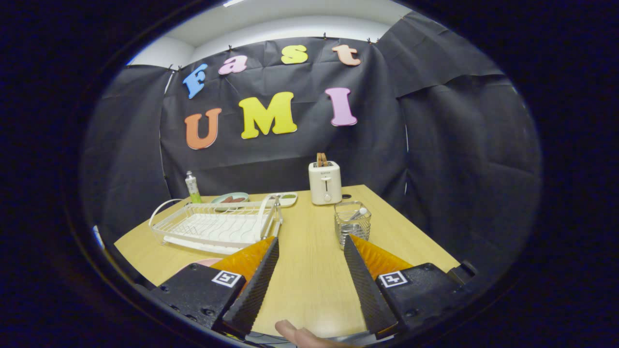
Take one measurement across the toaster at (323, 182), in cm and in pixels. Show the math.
Physical size: about 11.8 cm
Edge pixels: (309, 184), (340, 181)
Size in pixels = sqrt((340 - 309)^2 + (184 - 181)^2) = 31 px
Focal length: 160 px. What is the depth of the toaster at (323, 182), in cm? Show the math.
Depth = focal length * physical size / size in pixels = 160 * 11.8 / 31 = 60.9 cm
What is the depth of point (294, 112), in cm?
84.9
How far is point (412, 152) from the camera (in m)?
0.860
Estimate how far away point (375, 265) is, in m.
0.085
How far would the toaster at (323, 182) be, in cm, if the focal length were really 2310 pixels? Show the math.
Depth = focal length * physical size / size in pixels = 2310 * 11.8 / 31 = 879.3 cm
